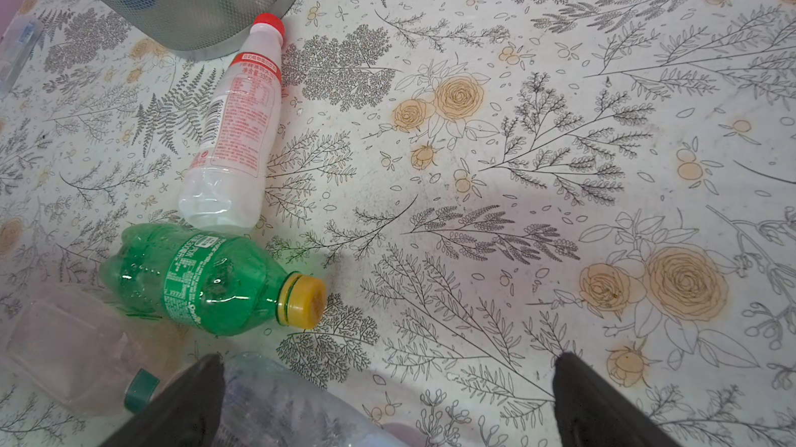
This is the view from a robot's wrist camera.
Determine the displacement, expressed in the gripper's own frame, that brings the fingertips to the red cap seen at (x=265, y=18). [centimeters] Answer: 11.6 cm left / 7.2 cm up / 30.2 cm forward
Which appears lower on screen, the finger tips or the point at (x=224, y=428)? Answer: the point at (x=224, y=428)
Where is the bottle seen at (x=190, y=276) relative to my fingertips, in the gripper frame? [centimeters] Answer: 12.2 cm left / 5.8 cm down / 10.5 cm forward
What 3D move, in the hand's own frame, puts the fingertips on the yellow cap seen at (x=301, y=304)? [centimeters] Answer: 5.1 cm left / 6.9 cm down / 9.4 cm forward
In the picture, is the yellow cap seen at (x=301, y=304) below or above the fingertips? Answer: above
